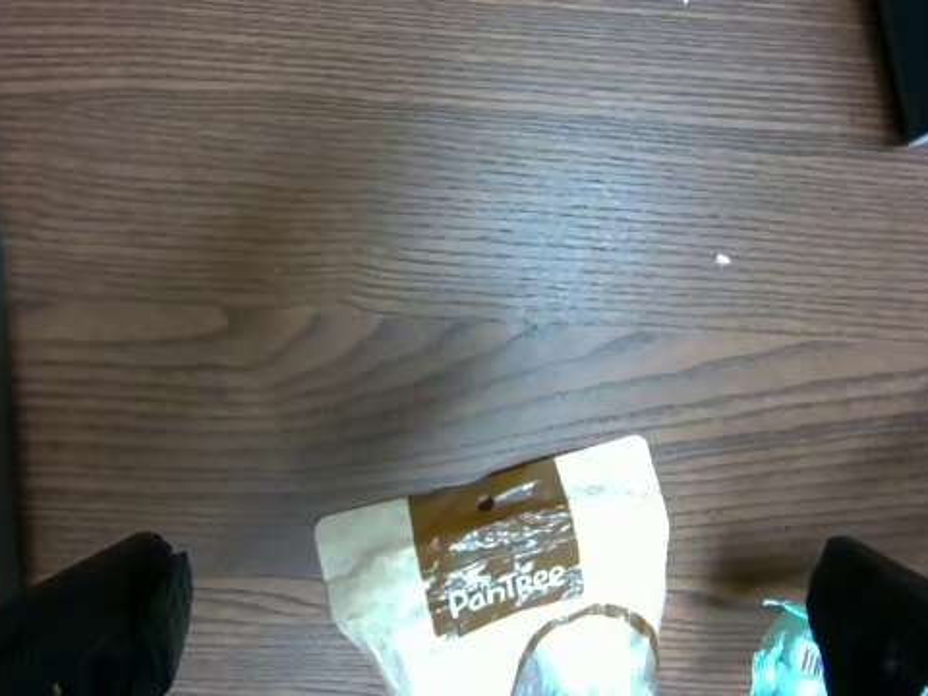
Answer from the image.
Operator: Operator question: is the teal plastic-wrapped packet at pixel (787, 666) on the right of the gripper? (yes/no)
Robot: Yes.
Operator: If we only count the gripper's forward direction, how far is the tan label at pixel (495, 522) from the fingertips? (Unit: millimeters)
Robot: Still 142 mm.
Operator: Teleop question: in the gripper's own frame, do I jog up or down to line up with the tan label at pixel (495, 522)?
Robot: Move the gripper down.
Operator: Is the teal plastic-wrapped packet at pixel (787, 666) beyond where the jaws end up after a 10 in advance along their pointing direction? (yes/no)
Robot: No.
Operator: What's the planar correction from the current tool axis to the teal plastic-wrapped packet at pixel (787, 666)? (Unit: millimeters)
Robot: Go 141 mm right and 179 mm down.
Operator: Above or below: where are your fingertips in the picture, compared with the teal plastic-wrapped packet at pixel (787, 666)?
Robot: In the picture, the fingertips are above the teal plastic-wrapped packet at pixel (787, 666).
